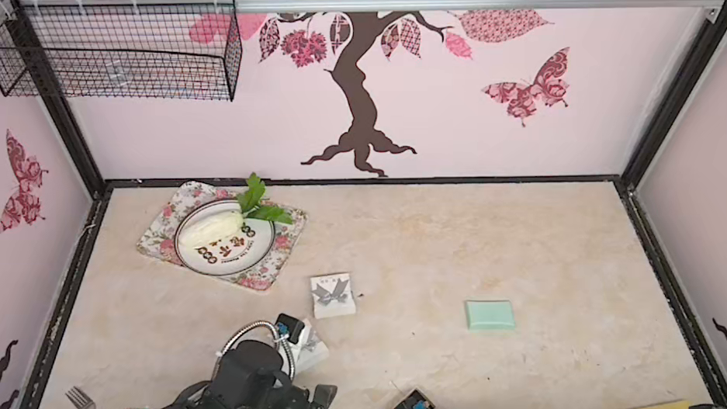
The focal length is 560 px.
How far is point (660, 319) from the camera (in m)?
1.018
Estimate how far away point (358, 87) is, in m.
1.110
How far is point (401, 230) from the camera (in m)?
1.152
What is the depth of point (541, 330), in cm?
100.2
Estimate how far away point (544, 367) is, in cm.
94.9
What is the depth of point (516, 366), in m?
0.953
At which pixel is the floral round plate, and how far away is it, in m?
(218, 239), 1.108 m
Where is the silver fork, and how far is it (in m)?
(74, 394), 0.914 m
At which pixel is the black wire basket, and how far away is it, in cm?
(74, 37), 96.6 cm
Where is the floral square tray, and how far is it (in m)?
(263, 275), 1.072 m
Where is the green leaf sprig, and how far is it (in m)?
(250, 202), 1.151 m
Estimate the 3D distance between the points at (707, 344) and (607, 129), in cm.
47.4
